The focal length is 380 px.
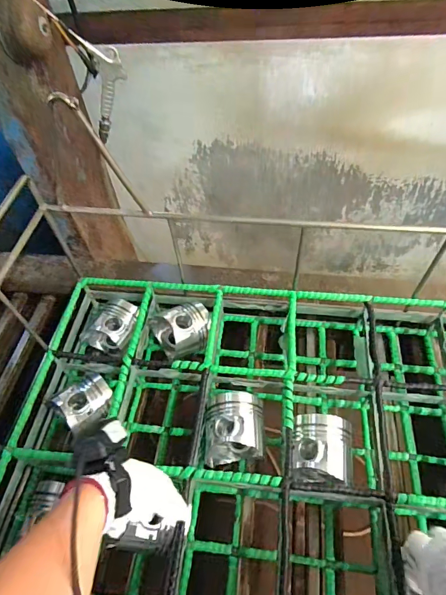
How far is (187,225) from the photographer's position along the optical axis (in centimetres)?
133.2

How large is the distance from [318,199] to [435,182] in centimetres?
32.4

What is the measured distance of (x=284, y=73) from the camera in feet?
3.016

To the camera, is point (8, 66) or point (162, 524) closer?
point (162, 524)

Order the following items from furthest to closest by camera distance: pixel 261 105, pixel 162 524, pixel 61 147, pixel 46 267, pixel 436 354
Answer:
pixel 261 105 → pixel 46 267 → pixel 61 147 → pixel 436 354 → pixel 162 524

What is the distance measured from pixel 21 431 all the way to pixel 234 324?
1.602 ft

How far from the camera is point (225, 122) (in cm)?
103.5

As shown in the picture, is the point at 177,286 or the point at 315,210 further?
the point at 315,210

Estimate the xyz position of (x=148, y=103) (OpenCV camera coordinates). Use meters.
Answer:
(-0.195, -0.510, 1.011)

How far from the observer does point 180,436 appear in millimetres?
627

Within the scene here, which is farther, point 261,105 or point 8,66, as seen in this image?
point 261,105

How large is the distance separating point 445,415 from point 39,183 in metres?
0.818

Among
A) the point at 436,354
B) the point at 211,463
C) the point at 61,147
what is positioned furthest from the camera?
the point at 61,147

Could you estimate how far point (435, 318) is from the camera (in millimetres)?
667

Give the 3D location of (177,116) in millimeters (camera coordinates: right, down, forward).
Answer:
(-122, -487, 1036)

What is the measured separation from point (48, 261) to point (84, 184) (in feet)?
0.610

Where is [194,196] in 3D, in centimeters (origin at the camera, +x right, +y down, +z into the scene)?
(-9.2, -32.4, 123.2)

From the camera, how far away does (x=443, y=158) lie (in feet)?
3.402

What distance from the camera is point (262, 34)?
2.835 feet

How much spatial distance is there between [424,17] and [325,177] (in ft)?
1.348

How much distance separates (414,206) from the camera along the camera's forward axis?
1.161 metres

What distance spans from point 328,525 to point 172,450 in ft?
0.852

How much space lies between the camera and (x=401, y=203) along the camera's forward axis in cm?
115.2
